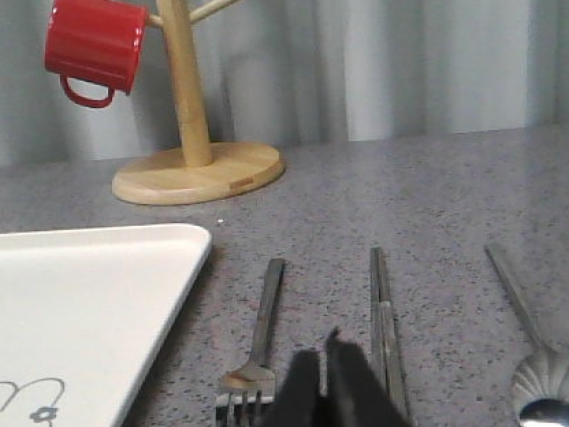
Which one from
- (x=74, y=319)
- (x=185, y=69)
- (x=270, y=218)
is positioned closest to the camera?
(x=74, y=319)

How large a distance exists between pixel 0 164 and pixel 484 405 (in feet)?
1.957

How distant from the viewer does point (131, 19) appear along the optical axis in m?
0.519

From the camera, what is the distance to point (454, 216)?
456 mm

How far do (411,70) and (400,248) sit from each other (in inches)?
11.17

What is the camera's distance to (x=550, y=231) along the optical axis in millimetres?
416

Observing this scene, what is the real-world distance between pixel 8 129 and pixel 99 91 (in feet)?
0.420

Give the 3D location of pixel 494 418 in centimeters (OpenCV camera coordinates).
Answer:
(8.2, 8.0, 26.1)

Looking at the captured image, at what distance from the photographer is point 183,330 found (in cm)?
35.1

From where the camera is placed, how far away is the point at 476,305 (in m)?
0.342

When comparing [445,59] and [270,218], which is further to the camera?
[445,59]

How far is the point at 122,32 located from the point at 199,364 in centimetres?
29.8

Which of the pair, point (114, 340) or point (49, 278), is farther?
point (49, 278)

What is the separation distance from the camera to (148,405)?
0.294m

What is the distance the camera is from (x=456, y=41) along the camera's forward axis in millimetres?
633

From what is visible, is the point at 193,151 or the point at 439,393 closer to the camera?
the point at 439,393

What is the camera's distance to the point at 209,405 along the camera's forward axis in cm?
28.9

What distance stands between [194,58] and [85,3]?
0.313ft

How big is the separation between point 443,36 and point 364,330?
0.393m

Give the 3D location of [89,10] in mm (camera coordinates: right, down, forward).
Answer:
(-145, -152, 514)

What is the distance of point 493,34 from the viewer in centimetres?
62.4

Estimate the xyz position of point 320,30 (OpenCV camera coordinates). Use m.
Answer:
(0.035, -0.175, 0.646)

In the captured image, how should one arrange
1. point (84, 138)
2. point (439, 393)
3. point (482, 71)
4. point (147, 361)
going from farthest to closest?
point (84, 138) → point (482, 71) → point (147, 361) → point (439, 393)
